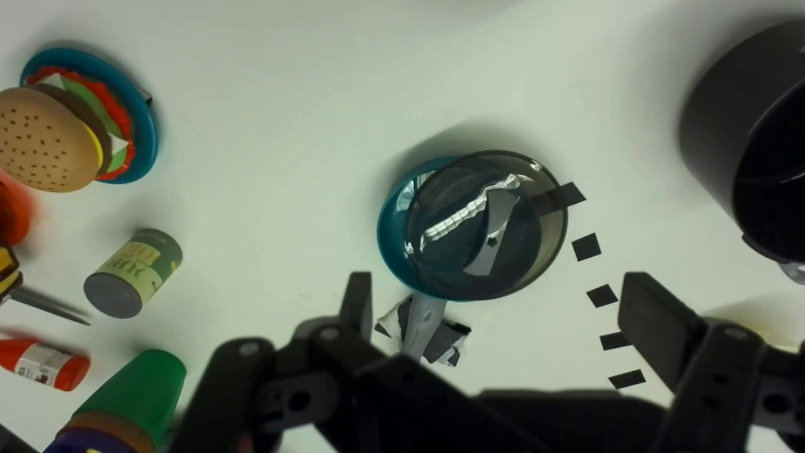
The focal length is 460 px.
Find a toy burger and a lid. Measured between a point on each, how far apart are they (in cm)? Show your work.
Toy burger: pixel (77, 117), depth ≈ 28.3 cm
Lid: pixel (487, 212), depth ≈ 28.8 cm
Offset in the image plane ≈ 25.9 cm
Depth offset = 28.8 − 28.3 = 0.5 cm
Distance = √(offset in the image plane² + depth offset²) = √(25.9² + 0.5²) = 25.9 cm
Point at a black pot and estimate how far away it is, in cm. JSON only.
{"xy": [742, 131], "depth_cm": 20.8}
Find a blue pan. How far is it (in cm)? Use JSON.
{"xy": [73, 60], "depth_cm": 30.3}
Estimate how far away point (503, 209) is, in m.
0.288
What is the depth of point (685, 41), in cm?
26.3
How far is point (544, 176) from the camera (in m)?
0.298
